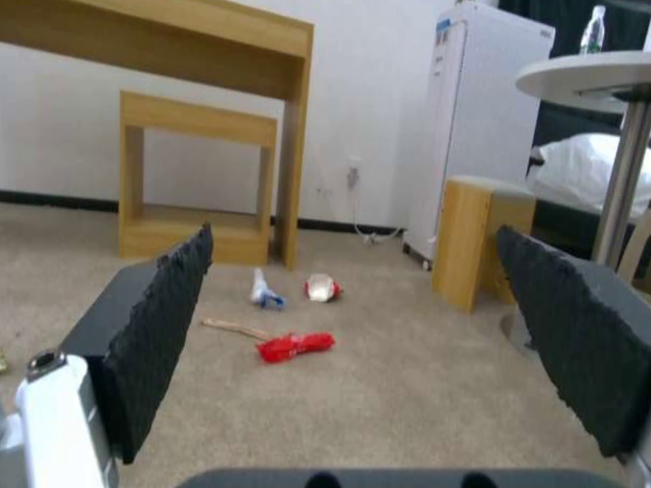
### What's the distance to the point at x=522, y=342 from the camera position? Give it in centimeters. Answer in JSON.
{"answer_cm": 124.9}

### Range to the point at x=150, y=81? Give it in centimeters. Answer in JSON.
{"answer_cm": 179.8}

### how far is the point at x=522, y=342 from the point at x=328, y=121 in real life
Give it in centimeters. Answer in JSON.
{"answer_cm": 138.9}

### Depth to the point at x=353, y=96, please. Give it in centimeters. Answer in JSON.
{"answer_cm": 212.9}

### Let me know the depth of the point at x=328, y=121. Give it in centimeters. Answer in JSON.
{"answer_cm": 211.0}

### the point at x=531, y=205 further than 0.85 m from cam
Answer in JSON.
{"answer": true}

